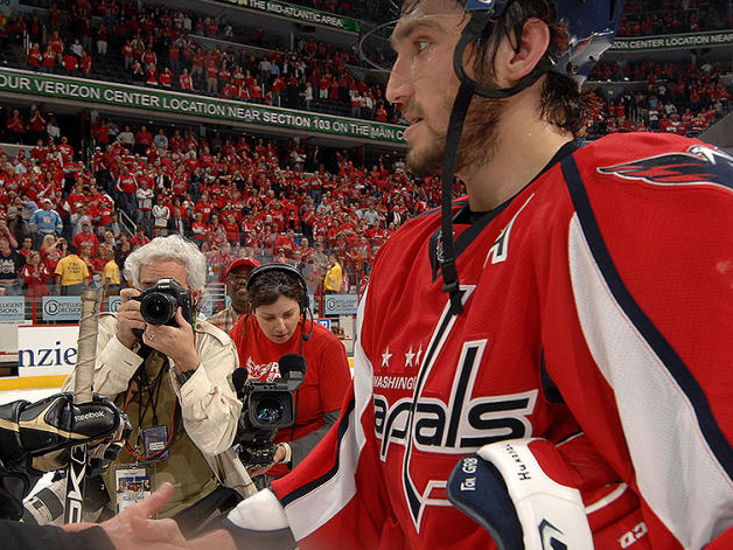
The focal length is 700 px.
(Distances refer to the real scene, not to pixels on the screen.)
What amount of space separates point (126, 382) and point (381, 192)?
17628 mm

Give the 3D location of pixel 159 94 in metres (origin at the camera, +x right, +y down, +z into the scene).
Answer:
(-4.98, -4.34, 16.65)

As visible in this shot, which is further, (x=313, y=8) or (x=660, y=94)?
(x=660, y=94)

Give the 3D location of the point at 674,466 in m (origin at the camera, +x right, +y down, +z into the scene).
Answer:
(0.31, 0.19, 0.71)

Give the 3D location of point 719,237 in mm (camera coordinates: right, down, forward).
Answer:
(346, -36, 704)

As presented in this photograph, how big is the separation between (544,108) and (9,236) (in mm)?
9093

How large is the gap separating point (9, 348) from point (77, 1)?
13.3 m

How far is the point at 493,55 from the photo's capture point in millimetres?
1083

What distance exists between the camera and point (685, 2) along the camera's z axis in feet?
88.9

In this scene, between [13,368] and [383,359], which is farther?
[13,368]

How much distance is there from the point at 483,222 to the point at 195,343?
5.24 ft

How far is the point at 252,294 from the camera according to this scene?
3020 millimetres

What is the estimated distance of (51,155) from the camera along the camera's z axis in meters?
13.9

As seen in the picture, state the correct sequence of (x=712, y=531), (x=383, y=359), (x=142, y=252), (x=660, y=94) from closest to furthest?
(x=712, y=531) < (x=383, y=359) < (x=142, y=252) < (x=660, y=94)

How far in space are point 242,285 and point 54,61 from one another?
14.2 metres

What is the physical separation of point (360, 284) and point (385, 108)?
12.6 m

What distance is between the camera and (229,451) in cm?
223

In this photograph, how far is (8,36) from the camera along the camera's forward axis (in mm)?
15841

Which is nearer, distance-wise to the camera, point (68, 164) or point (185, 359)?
point (185, 359)

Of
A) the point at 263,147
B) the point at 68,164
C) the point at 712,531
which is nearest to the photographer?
the point at 712,531

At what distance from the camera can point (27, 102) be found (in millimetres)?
15780

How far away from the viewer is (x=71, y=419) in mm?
1613

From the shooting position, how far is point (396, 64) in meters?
1.22
